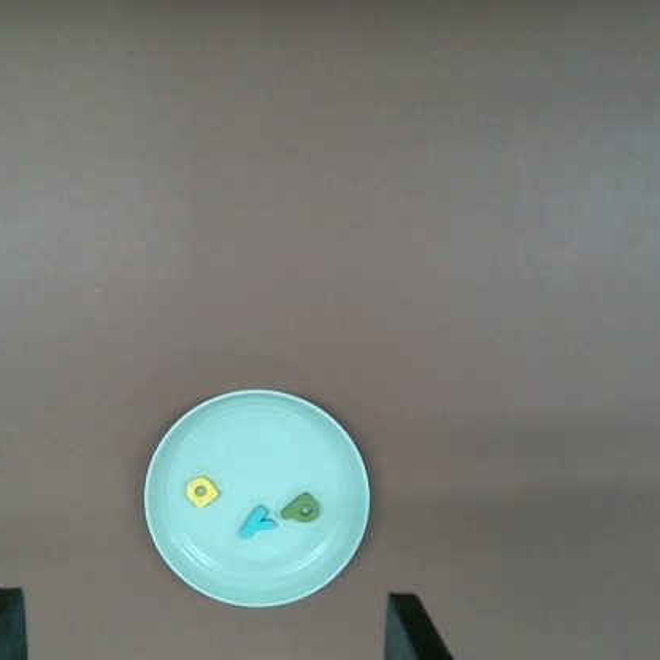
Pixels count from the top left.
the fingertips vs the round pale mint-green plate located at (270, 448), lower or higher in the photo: lower
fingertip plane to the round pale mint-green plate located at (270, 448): 386 mm
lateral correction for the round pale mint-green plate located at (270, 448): right
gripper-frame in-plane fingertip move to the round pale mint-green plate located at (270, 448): 32 mm to the right; 43 mm down
